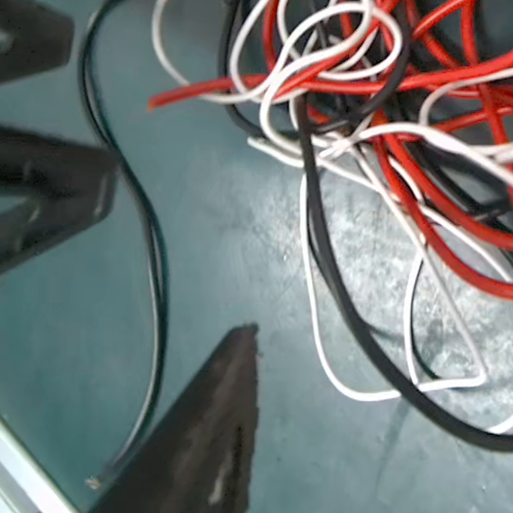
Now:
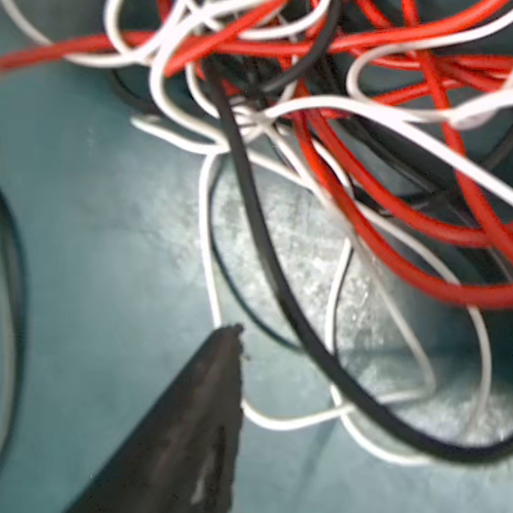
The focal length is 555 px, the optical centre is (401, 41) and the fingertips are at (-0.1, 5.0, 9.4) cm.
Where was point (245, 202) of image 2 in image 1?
[315, 214]
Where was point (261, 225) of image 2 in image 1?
[324, 235]
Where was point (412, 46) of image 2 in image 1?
[470, 82]
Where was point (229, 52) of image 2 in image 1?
[321, 90]
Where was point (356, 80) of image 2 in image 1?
[429, 108]
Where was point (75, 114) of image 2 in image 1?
[204, 137]
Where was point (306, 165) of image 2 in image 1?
[382, 180]
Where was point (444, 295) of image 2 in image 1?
[496, 291]
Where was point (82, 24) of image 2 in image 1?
[211, 68]
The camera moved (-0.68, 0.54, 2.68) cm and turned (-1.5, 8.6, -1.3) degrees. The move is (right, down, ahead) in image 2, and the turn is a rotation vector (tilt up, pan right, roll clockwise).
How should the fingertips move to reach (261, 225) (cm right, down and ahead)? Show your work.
Same point in image 1: (324, 235)
Lens distortion: small, but non-square pixels can throw off triangulation
Estimated depth ≈ 11.7 cm
Right of the camera ≈ -3.0 cm
Down from the camera ≈ 3.6 cm
From the fingertips = (right, down, depth) - fingertips = (-3.0, 3.6, 11.7) - (-0.1, 5.0, 9.4) = (-2.9, -1.4, 2.3) cm
Between the fingers? no
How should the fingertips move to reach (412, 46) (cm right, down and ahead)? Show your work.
Same point in image 1: (470, 82)
Lens distortion: small
Corrected for the turn = (470, 82) rotated by (1.5, -8.6, 1.3) degrees = (386, 68)
Disparity in x = 386 - 412 = -26 px
Pixels from centre = 386 - 401 = -15 px
Depth = (focal length · move right - pixels from centre · move ahead) / disparity = (555 · (-0.68) - (-15) · 2.68) / (-26) = (-377.4 - (-40.2)) / (-26) = -337.2 / (-26) = 13.0 cm
Right of the camera = (x - centre x) · depth / focal length = (412 - 401) · 13.0 / 555 = 0.3 cm
Down from the camera = (y - centre y) · depth / focal length = (46 - 41) · 13.0 / 555 = 0.1 cm
From the fingertips = (right, down, depth) - fingertips = (0.3, 0.1, 13.0) - (-0.1, 5.0, 9.4) = (0.4, -4.9, 3.6) cm
Between the fingers? no
